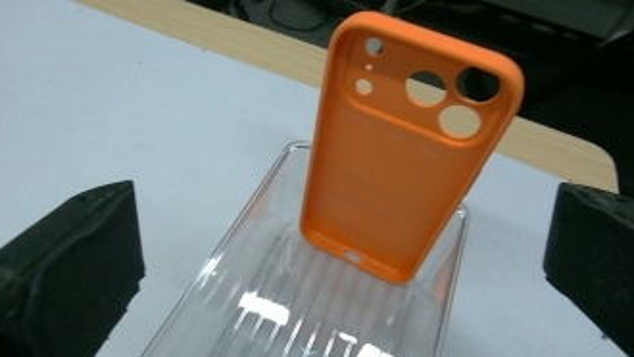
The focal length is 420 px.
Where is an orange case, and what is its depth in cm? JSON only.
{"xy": [396, 164], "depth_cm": 19.9}
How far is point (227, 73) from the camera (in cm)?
38.0
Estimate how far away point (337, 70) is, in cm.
17.9
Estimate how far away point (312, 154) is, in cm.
21.1
